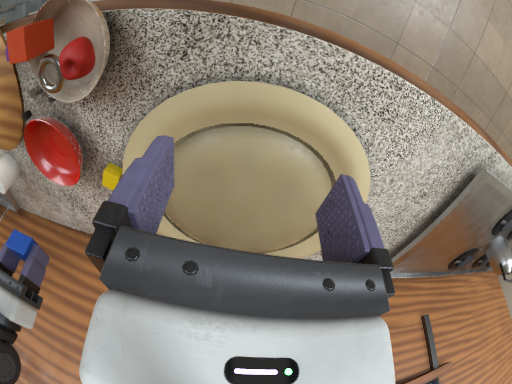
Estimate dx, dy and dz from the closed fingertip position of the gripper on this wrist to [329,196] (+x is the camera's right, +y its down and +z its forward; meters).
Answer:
(0.046, 0.010, 0.002)

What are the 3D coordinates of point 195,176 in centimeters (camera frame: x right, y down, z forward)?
(-10.8, -2.8, 39.1)

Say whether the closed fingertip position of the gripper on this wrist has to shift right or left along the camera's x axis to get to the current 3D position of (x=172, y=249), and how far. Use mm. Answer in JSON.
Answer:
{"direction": "left", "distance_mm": 23}

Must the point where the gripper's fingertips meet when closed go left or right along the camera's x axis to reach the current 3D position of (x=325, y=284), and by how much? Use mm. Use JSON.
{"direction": "right", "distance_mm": 23}

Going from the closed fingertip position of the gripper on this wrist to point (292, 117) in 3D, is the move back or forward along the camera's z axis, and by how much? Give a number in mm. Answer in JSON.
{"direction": "forward", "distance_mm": 187}

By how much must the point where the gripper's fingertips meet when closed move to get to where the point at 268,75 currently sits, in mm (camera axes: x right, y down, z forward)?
(19, -159, 161)

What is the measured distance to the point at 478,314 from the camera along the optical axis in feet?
2.378

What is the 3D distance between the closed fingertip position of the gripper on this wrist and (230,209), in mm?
327

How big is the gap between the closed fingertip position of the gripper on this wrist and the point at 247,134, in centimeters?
23.3

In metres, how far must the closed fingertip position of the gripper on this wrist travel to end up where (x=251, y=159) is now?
0.237

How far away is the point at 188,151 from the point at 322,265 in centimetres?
34.1

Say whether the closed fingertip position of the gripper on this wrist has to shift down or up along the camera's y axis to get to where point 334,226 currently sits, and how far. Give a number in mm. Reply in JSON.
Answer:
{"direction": "down", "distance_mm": 27}

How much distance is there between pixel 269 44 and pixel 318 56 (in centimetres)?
7.0

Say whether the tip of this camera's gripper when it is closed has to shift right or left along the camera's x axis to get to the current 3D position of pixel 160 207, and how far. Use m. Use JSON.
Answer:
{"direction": "left", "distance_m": 0.048}

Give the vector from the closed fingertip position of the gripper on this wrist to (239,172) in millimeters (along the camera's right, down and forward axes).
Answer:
(-27, -26, 250)

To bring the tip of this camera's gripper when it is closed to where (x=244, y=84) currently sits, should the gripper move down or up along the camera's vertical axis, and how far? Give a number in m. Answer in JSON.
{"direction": "up", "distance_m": 0.142}

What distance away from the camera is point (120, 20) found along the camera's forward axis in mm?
218

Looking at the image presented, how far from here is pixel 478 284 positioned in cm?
89.2

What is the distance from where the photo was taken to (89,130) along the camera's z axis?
0.352m

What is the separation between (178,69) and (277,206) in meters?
0.304
